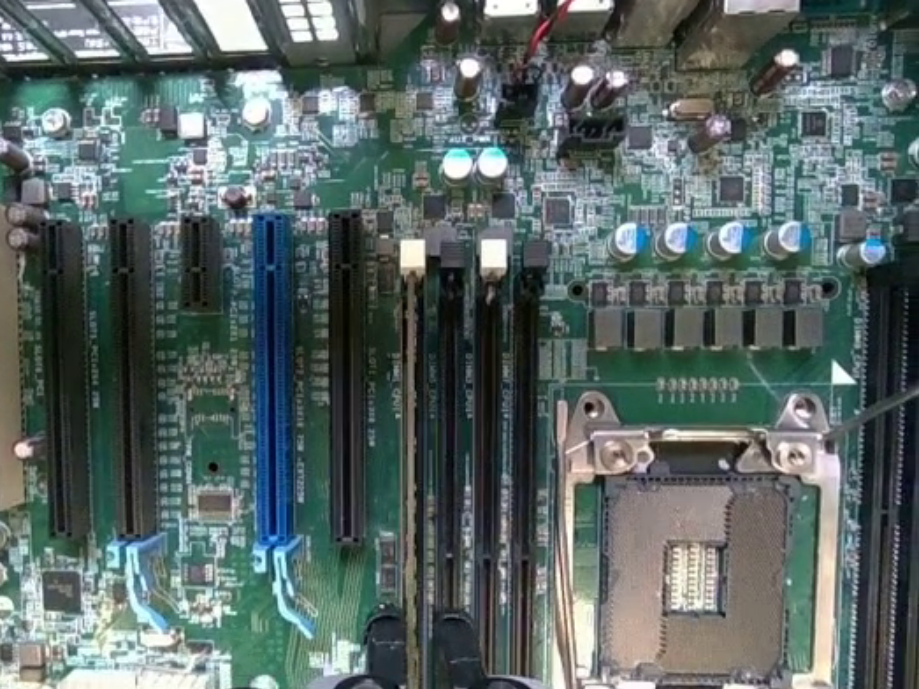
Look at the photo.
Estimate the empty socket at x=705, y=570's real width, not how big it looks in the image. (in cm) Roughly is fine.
5 centimeters
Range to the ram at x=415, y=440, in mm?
193 millimeters
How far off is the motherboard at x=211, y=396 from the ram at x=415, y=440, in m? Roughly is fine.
0.06 meters
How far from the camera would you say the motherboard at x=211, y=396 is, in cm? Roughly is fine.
20 centimeters
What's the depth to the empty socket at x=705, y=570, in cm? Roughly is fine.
19 centimeters
